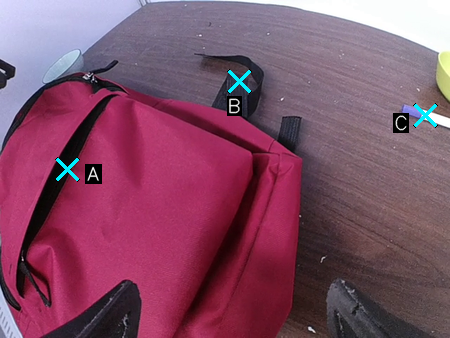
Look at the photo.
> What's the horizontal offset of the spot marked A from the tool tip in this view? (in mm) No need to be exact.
Something like 147 mm left.
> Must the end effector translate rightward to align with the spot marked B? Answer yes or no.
yes
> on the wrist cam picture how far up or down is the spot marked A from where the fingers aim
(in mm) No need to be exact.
Estimate: 13 mm up.
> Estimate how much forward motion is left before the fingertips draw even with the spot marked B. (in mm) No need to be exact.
That'd be 223 mm.
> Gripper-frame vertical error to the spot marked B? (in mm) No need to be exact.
Jog 72 mm up.
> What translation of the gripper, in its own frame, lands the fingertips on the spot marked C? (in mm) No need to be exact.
267 mm right, 54 mm up and 189 mm forward, relative to the hand.
